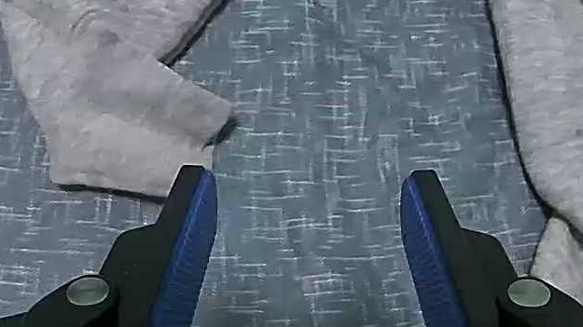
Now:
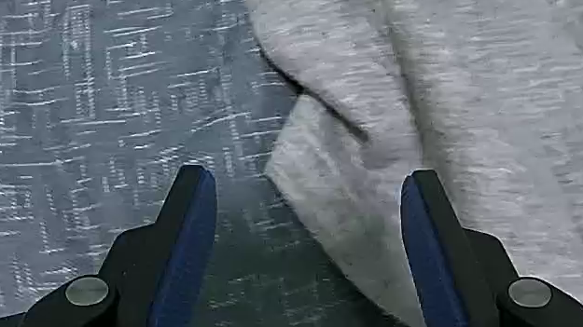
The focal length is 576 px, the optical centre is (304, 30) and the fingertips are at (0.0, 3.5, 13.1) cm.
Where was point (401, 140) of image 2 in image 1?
out of view
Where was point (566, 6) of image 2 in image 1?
out of view
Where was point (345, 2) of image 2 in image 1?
out of view
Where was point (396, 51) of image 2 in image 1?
out of view
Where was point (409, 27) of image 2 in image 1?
out of view
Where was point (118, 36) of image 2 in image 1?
[420, 163]
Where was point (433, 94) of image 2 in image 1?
out of view
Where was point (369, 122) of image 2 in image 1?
out of view
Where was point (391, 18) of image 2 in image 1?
out of view
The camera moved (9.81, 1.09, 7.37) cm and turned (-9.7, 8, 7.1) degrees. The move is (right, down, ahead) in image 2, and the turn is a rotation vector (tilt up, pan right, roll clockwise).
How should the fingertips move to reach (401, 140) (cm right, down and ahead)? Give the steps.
Same point in image 1: out of view, so can't triangulate
Depth by eye ≈ 20.7 cm
Right of the camera = (x - centre x) · depth / focal length = (401 - 304) · 20.7 / 576 = 3.5 cm
Down from the camera = (y - centre y) · depth / focal length = (140 - 30) · 20.7 / 576 = 4.0 cm
Offset = (right, down, depth) - fingertips = (3.5, 4.0, 20.7) - (0.0, 3.5, 13.1) = (3.5, 0.5, 7.6) cm
Between the fingers? no
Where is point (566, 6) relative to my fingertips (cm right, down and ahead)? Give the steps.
Same point in image 1: out of view, so can't triangulate
Depth by eye ≈ 24.8 cm
Right of the camera ≈ 12.2 cm
Down from the camera ≈ -1.1 cm
Offset = (right, down, depth) - fingertips = (12.2, -1.1, 24.8) - (0.0, 3.5, 13.1) = (12.2, -4.6, 11.7) cm
Between the fingers? no
